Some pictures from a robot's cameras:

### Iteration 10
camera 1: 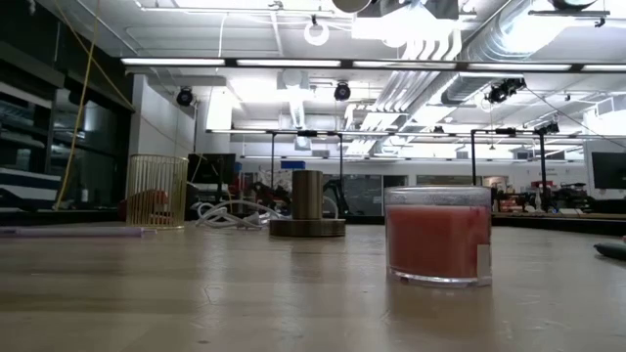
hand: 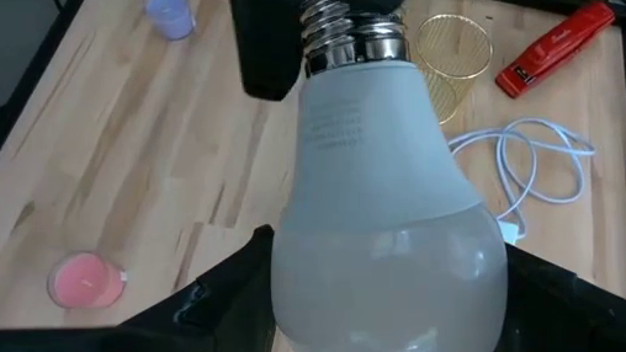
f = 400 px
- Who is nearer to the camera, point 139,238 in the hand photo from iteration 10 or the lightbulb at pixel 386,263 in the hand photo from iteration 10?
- the lightbulb at pixel 386,263 in the hand photo from iteration 10
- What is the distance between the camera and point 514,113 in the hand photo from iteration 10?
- 48.4 cm

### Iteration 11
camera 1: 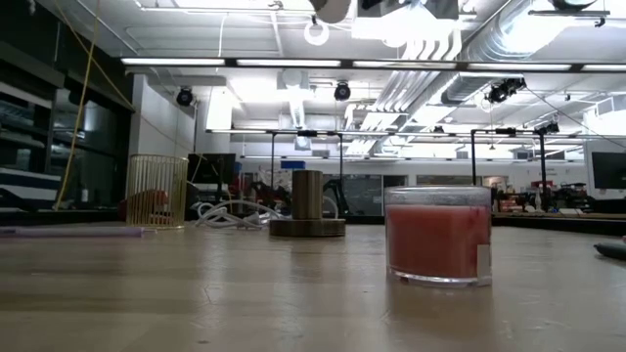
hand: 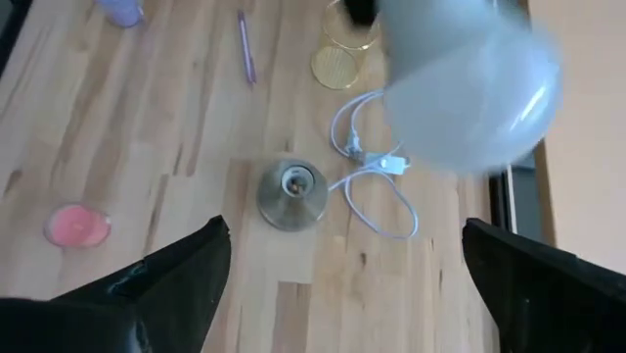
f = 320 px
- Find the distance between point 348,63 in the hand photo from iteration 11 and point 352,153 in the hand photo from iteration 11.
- 16.1 cm
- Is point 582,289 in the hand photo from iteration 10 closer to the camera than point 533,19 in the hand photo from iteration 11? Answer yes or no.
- yes

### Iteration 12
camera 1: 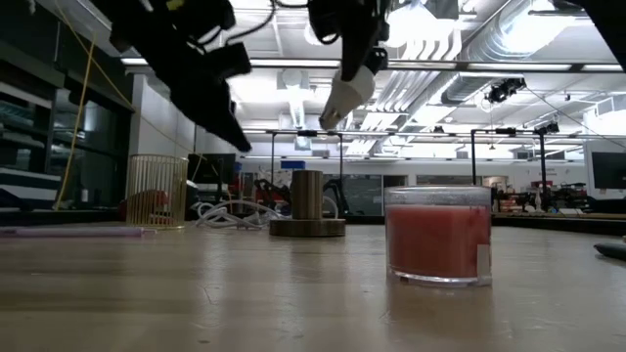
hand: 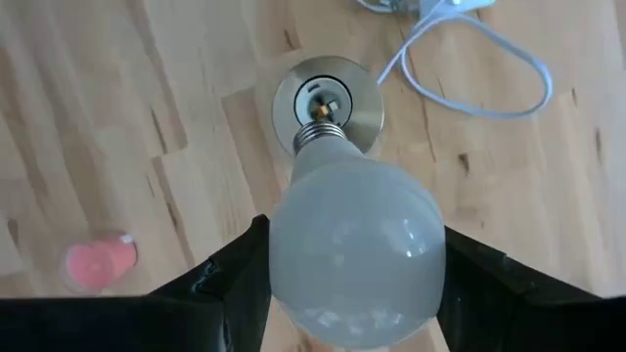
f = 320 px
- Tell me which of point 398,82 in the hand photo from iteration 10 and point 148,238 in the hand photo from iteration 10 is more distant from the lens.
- point 148,238 in the hand photo from iteration 10
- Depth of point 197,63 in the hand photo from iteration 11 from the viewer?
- 48.0 cm
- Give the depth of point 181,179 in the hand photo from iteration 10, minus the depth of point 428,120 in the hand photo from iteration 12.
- 16.0 cm
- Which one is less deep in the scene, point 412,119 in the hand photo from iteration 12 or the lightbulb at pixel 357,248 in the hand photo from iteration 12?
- the lightbulb at pixel 357,248 in the hand photo from iteration 12
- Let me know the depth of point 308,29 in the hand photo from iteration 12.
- 28.4 cm
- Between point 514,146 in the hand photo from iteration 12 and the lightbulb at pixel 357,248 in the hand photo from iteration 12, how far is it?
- 26.5 cm
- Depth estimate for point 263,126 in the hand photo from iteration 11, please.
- 47.0 cm
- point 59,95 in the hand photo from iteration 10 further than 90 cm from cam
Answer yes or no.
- no
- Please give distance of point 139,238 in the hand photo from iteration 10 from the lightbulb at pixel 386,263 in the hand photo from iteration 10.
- 40.0 cm
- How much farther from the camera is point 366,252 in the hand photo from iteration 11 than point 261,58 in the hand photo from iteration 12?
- 15.4 cm
